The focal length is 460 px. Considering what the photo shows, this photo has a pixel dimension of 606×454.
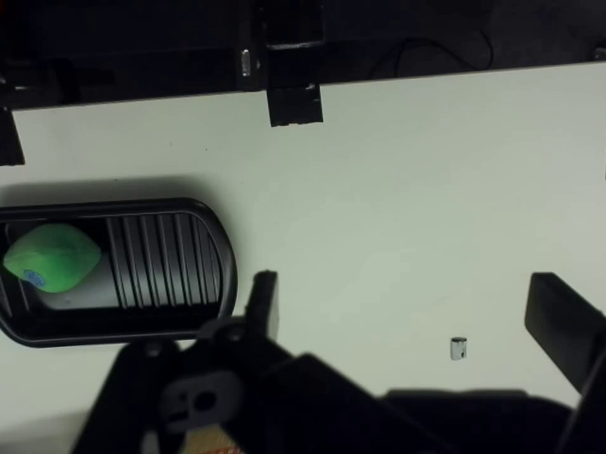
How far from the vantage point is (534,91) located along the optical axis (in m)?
0.43

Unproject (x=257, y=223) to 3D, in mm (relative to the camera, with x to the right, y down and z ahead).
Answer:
(-46, -4, 475)

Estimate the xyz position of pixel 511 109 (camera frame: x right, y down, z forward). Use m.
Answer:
(0.199, -0.112, 0.438)

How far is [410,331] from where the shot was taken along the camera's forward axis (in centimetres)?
51.5

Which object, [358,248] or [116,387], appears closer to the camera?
[116,387]

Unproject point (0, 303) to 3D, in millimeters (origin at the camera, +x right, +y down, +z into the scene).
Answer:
(-305, 78, 473)

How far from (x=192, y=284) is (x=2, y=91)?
0.785ft

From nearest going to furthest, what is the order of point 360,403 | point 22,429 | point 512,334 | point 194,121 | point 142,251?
point 360,403 < point 194,121 < point 142,251 < point 512,334 < point 22,429

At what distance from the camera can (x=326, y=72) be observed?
0.43 metres

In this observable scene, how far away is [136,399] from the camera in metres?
0.09

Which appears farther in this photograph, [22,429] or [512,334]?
[22,429]

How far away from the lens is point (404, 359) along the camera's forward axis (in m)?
0.53

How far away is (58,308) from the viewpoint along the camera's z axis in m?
0.51

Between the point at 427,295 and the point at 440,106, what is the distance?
0.655ft

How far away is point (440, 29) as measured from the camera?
40.2 cm

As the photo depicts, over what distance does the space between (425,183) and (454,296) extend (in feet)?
0.43

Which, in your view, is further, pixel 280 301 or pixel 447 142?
pixel 280 301

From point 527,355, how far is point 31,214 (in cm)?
54.3

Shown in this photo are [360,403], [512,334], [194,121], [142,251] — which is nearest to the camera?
[360,403]

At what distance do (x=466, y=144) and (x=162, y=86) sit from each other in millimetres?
297

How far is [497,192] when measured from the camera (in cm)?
46.3

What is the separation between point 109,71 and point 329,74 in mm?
204

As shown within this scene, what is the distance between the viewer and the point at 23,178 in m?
0.46
